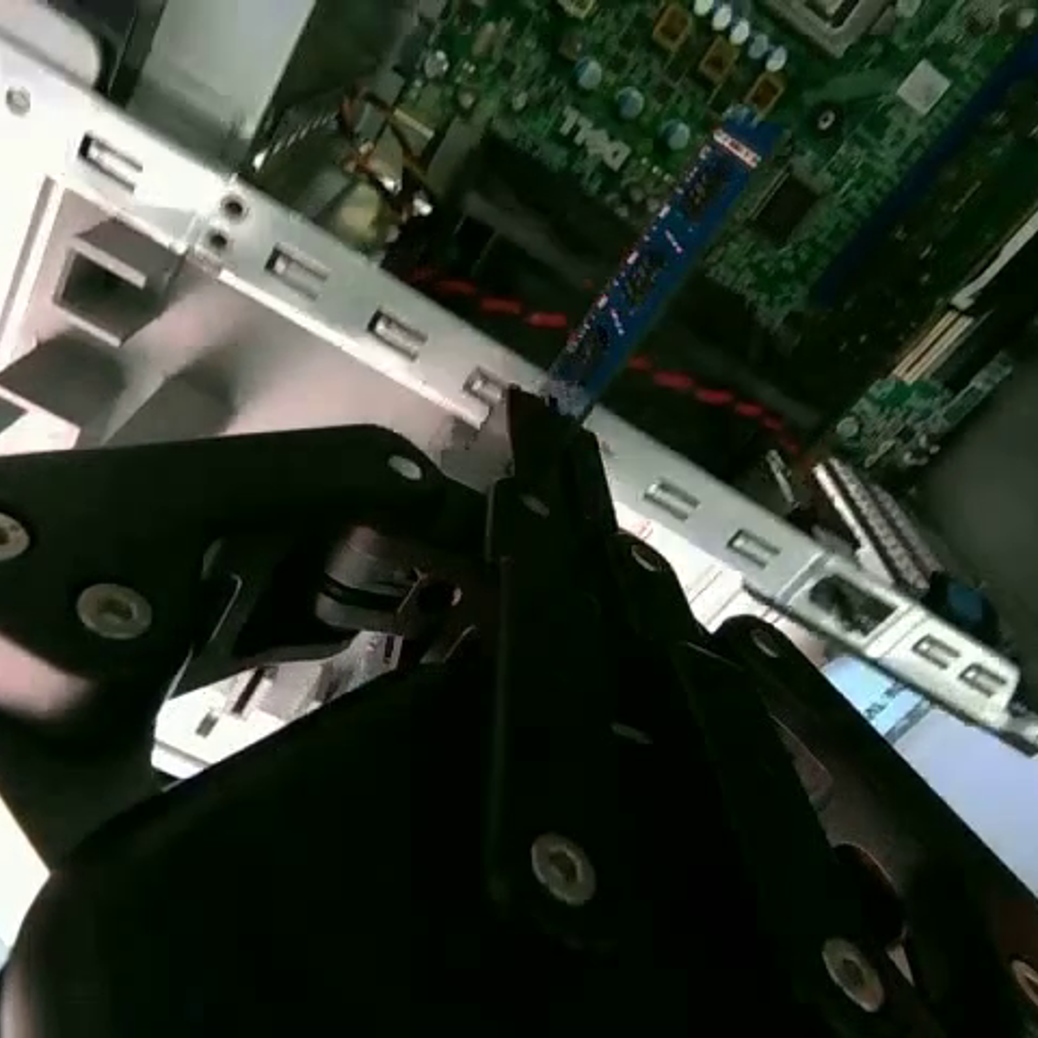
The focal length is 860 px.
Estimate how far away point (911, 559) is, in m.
0.280
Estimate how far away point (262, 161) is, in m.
0.181
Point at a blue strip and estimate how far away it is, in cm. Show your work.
Position in the image: (669, 249)
Edges: (558, 408), (759, 123)
Apparent size = sqrt((759 - 558)^2 + (408 - 123)^2) = 349 px
Physical size: about 5.8 cm
Depth = focal length * physical size / apparent size = 860 * 5.8 / 349 = 14.3 cm
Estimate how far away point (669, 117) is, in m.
0.286
